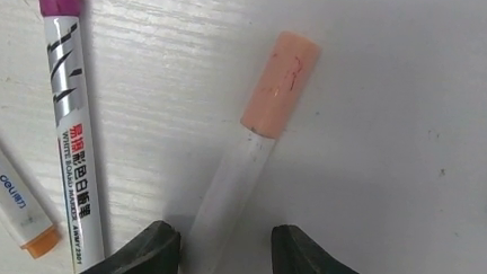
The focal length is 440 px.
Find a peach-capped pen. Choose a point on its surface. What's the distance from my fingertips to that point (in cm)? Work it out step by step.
Where the fingertips would meet: at (224, 233), depth ≈ 14.9 cm
Peach-capped pen: at (293, 58), depth ≈ 12.7 cm
Forward = object depth - fingertip depth = 12.7 - 14.9 = -2.2 cm
Right of the fingertips ≈ 2.0 cm
Down from the fingertips ≈ -5.3 cm
Total distance = √(forward² + right² + down²) = √((-2.2)² + 2.0² + (-5.3)²) = 6.1 cm
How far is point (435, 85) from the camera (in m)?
0.134
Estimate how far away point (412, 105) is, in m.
0.136
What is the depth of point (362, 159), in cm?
14.1
